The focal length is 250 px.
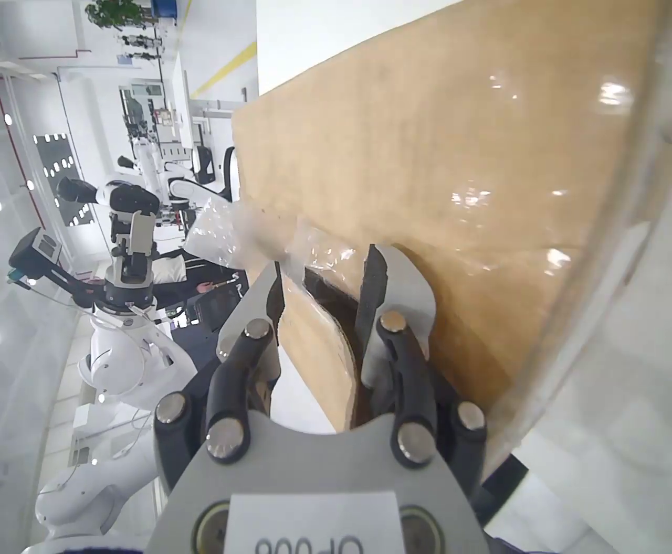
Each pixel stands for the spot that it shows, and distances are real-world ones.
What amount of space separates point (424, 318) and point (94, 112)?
7.55 metres

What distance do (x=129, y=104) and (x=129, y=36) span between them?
1234mm

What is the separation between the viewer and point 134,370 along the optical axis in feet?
1.14

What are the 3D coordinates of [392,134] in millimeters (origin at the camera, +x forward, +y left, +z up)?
(97, -26, 53)

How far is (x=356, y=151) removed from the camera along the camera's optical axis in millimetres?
117

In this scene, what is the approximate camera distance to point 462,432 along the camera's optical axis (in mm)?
63

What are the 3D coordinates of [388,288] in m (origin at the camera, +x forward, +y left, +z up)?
(0.092, -0.022, -0.007)

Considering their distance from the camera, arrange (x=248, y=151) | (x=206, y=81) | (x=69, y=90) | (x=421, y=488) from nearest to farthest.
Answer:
(x=421, y=488)
(x=248, y=151)
(x=206, y=81)
(x=69, y=90)

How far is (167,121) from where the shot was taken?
3658 mm

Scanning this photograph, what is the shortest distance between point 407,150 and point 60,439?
22.185 ft

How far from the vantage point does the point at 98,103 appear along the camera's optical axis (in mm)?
4838

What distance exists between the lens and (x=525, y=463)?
0.22m

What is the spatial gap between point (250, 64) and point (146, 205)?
2342 mm

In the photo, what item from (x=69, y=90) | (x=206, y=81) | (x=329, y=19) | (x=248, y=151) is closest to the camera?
(x=248, y=151)

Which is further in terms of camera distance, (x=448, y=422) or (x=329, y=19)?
(x=329, y=19)

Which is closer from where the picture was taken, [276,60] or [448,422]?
[448,422]

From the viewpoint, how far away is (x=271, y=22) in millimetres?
452

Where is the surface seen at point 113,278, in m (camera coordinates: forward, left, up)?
(0.305, 0.265, -0.012)

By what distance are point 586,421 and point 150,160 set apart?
2134 millimetres

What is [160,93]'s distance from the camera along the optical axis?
500.8 centimetres

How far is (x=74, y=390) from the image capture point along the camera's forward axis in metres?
4.49

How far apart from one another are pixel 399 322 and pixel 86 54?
7401mm

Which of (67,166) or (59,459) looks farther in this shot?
(67,166)
